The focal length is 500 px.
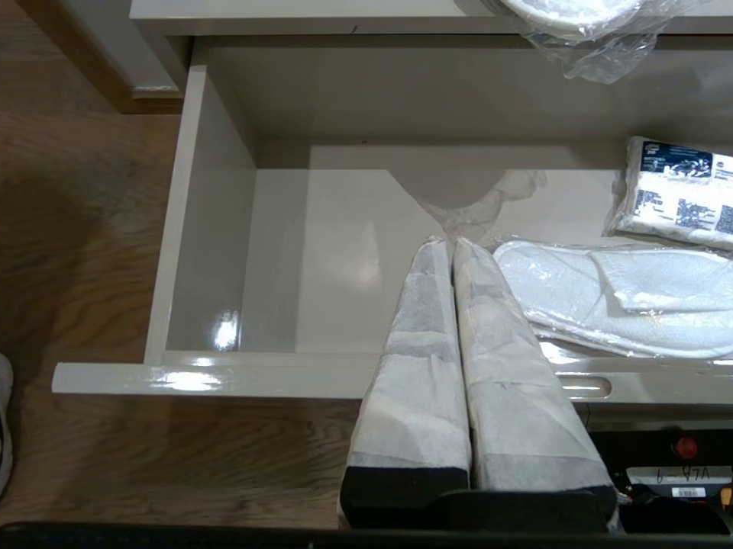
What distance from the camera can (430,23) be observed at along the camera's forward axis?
0.381 metres

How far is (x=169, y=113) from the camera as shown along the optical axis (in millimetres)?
1160

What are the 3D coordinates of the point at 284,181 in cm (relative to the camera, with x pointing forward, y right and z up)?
(58.6, -9.4, 10.7)

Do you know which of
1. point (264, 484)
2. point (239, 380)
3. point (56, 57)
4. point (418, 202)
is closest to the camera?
point (239, 380)

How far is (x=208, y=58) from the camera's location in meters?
0.446

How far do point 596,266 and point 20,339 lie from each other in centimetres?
111.6

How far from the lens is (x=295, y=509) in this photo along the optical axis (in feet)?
2.833

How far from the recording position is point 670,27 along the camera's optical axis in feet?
1.196

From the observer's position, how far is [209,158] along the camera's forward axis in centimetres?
45.7

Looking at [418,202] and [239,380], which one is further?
[418,202]

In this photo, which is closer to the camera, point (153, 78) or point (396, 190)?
point (396, 190)

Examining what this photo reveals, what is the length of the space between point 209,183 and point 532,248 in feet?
1.053

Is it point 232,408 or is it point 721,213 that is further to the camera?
point 232,408

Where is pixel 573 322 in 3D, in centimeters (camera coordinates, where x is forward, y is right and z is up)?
(46.8, 20.2, -4.8)

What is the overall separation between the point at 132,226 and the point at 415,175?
75.8cm

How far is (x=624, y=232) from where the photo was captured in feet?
1.692

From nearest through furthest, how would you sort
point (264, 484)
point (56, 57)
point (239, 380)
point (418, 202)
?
point (239, 380)
point (418, 202)
point (264, 484)
point (56, 57)

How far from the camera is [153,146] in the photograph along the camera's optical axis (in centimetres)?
114.0

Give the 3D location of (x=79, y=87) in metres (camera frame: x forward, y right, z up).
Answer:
(1.219, -0.673, 0.442)

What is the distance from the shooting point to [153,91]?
1125 millimetres

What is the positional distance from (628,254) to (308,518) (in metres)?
0.676

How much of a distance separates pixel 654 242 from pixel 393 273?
0.923 feet

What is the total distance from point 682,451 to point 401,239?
0.433m
